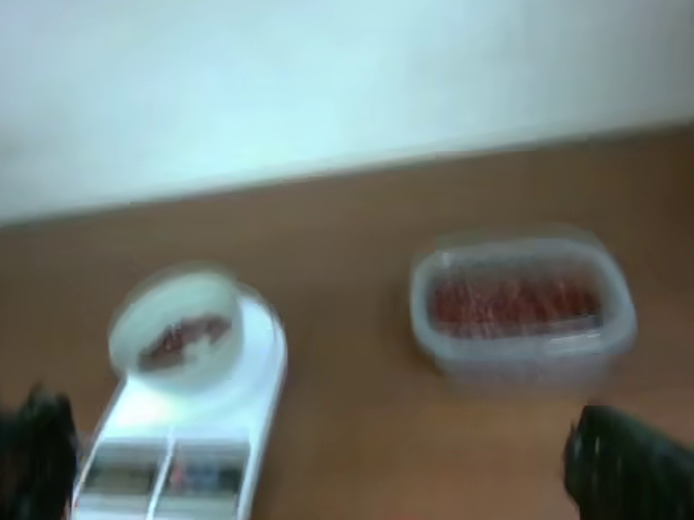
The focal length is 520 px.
Compute the lateral displacement of the scale at (169, 469) from the center of the fingertips. (in centimeters) Roughly is fine.
Answer: left 13
What is the forward (approach-axis) distance from the jaw tips to the scale at (169, 469), in centimeters? Roughly is fine.
Answer: 22
